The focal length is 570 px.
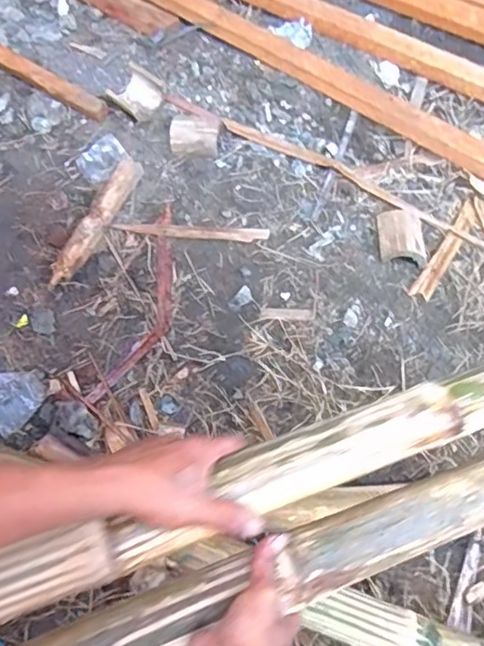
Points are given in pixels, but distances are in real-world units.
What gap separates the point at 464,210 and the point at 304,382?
499 mm

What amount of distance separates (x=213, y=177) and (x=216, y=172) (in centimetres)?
1.5

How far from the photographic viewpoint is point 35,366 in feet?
3.542

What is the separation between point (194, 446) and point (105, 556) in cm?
10.8

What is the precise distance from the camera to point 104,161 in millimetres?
1209

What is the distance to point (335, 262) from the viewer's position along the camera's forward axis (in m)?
1.089

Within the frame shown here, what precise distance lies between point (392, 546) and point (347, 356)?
20.81 inches

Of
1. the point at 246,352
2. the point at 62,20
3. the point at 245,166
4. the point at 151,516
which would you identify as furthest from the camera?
the point at 62,20

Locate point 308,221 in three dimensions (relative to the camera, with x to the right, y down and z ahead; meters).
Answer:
(0.133, -0.204, 1.129)

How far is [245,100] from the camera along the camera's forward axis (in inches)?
49.37

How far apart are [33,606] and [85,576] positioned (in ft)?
0.143

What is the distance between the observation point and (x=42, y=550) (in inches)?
17.83

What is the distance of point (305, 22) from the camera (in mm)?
1263

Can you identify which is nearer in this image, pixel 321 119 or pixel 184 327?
pixel 184 327

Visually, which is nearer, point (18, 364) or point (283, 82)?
point (18, 364)

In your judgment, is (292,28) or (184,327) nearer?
(184,327)

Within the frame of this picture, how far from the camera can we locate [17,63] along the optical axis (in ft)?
4.164

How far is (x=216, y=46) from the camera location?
1.277 metres

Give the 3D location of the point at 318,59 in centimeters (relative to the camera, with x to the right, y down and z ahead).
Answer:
(17.3, -59.4, 124.5)

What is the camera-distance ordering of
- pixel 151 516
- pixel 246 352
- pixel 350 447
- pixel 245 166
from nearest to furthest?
pixel 151 516
pixel 350 447
pixel 246 352
pixel 245 166

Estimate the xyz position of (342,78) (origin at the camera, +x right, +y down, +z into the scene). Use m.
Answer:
(0.224, -0.544, 1.233)

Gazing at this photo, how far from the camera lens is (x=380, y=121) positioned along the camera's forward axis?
1.209m

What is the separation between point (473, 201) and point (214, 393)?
0.664 m
